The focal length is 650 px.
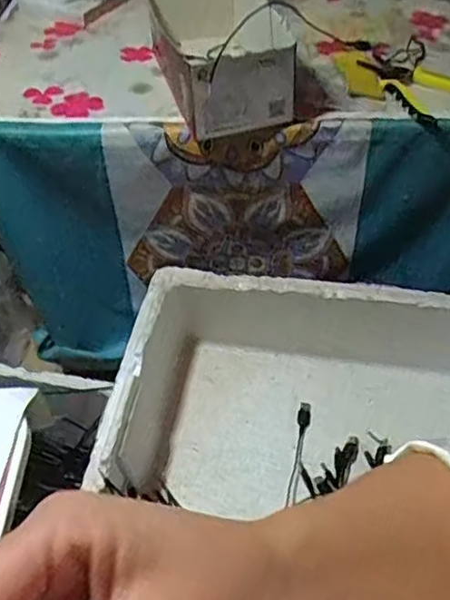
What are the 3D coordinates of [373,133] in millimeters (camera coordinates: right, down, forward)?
(175, -196, 770)

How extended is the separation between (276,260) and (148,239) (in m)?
0.180

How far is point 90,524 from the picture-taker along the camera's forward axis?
206 mm

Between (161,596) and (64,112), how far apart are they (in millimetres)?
696

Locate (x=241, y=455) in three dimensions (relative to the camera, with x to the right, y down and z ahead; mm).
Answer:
(22, 200, 849)

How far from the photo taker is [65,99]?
80.9 centimetres

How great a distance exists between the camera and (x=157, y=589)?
199mm

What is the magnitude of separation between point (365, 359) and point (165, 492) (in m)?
0.319

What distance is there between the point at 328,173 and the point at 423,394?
12.81 inches

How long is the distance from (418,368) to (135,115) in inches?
19.69

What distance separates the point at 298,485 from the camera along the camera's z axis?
0.819 m

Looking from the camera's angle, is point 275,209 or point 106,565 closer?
point 106,565

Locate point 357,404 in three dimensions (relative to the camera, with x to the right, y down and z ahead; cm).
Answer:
(17.7, 14.0, 88.5)

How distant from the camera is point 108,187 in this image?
81.6 cm

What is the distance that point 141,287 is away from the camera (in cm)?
94.4

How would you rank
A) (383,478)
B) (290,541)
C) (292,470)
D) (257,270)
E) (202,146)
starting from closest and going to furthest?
1. (290,541)
2. (383,478)
3. (202,146)
4. (292,470)
5. (257,270)

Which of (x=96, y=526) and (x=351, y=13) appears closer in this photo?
(x=96, y=526)

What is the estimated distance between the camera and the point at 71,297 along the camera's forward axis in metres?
0.930

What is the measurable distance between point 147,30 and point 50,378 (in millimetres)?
529

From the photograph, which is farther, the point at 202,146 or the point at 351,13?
the point at 351,13

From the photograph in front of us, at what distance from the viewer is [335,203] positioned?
2.798ft

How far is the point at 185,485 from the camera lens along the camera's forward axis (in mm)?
828

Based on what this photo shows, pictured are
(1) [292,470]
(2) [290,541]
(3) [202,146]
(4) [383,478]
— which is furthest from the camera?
(1) [292,470]
